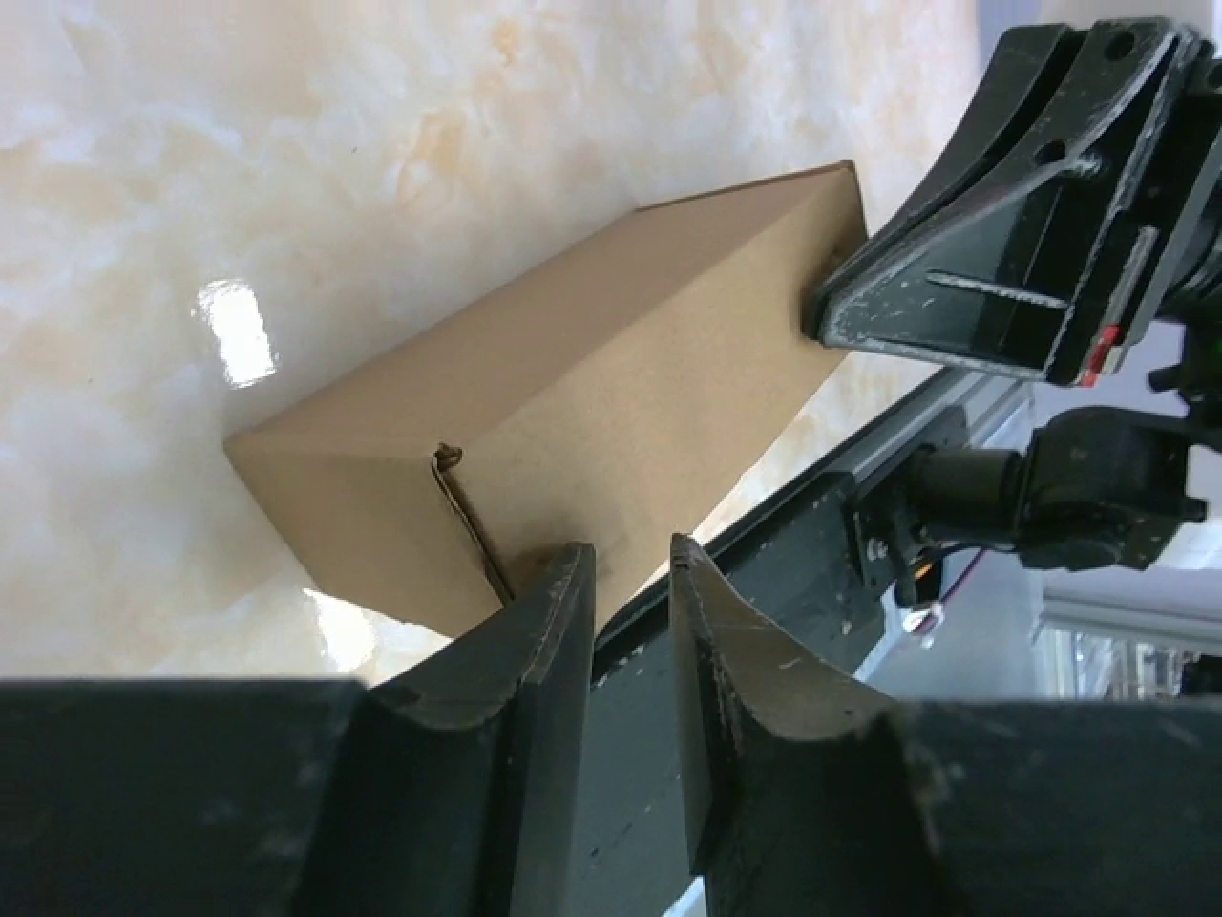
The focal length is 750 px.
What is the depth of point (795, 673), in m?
0.080
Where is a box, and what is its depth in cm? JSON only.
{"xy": [600, 400], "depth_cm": 15.1}
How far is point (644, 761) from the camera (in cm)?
30.5
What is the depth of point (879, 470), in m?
0.461
